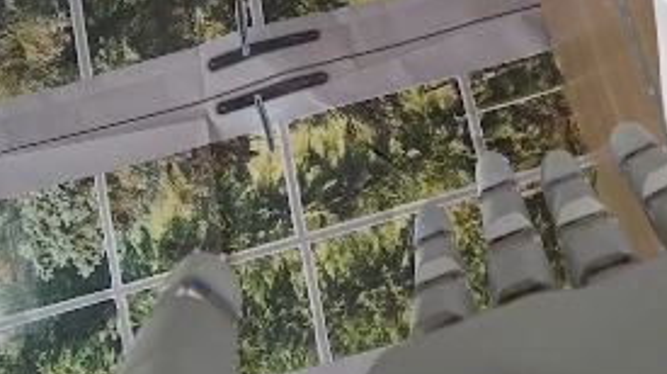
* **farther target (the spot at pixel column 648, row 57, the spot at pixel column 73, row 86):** spot at pixel column 73, row 86
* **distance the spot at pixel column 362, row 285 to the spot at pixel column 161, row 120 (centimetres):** 27.3
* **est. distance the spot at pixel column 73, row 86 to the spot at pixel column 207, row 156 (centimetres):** 16.8
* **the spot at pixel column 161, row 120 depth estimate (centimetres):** 63.2
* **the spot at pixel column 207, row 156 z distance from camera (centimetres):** 61.6
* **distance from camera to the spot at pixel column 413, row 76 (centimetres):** 56.4
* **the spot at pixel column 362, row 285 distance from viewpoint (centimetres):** 56.3
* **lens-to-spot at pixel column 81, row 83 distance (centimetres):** 65.9
